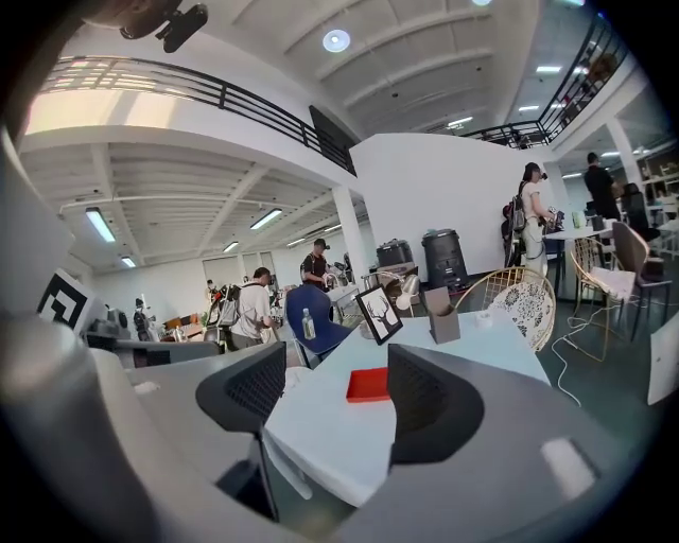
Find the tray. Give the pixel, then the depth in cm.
(368,385), 35 centimetres

